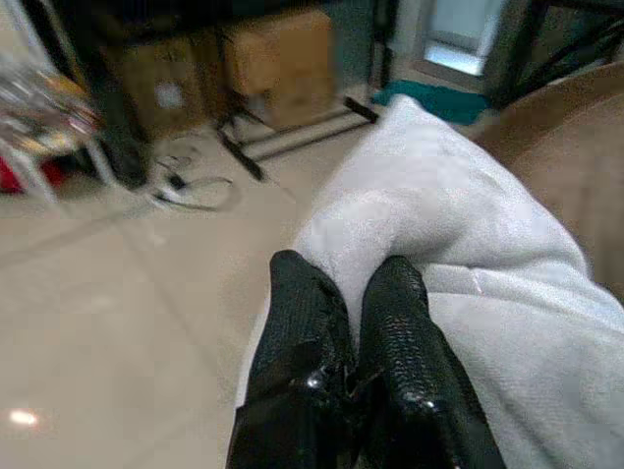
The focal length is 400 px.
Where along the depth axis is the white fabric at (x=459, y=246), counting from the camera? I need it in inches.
4 inches.

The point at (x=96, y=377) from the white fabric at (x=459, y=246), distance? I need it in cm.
107 centimetres.

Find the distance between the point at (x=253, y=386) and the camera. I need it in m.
0.06 metres.

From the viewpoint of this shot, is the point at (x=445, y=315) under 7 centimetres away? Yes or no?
No.

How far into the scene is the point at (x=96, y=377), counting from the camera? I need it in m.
0.95 metres.

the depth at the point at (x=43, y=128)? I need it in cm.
122 centimetres.

